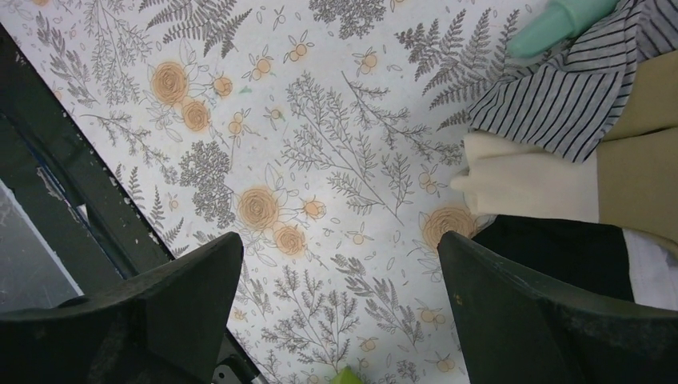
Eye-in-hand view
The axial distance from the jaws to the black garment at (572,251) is three centimetres.
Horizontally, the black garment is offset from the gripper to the right.
